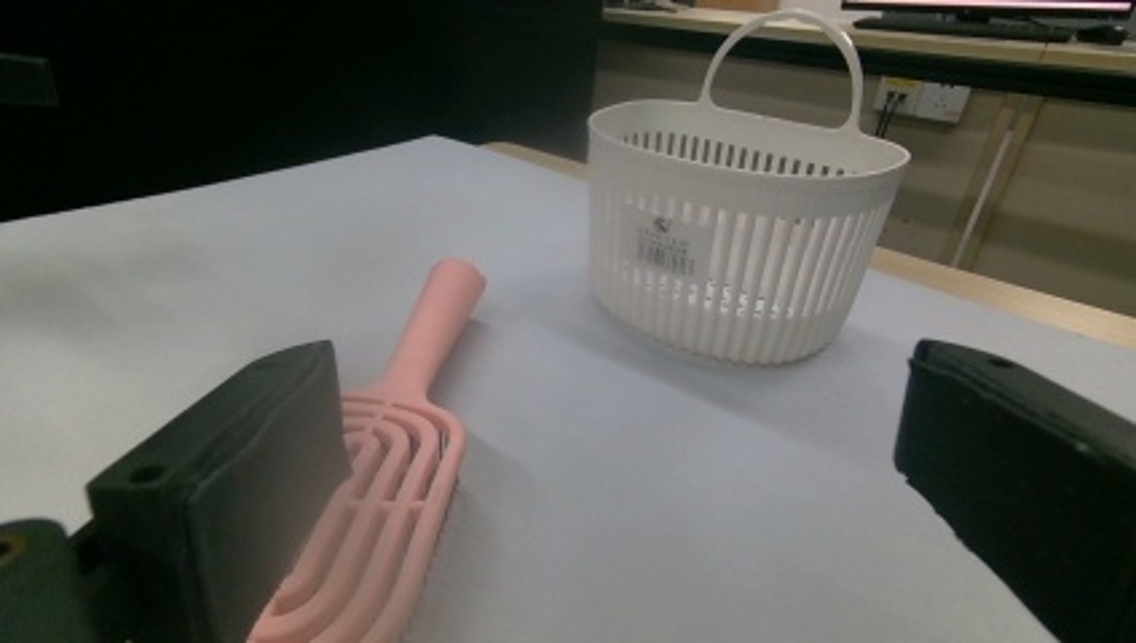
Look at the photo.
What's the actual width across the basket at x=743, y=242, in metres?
0.163 m
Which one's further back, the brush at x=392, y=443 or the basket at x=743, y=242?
the basket
